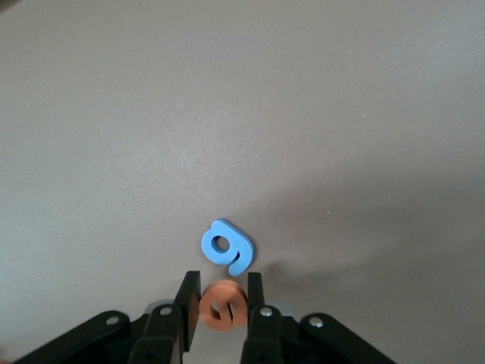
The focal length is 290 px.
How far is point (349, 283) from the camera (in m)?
0.178
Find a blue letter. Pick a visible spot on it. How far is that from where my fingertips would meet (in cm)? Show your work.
Where the fingertips would meet: at (225, 290), depth ≈ 16.4 cm
Blue letter: at (226, 247), depth ≈ 18.6 cm
Forward = object depth - fingertip depth = 18.6 - 16.4 = 2.2 cm
Right of the fingertips ≈ -0.1 cm
Down from the fingertips ≈ -1.9 cm
Straight-line distance = √(forward² + right² + down²) = √(2.2² + (-0.1)² + (-1.9)²) = 2.9 cm
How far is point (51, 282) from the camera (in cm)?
20.3
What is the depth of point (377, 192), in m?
0.175
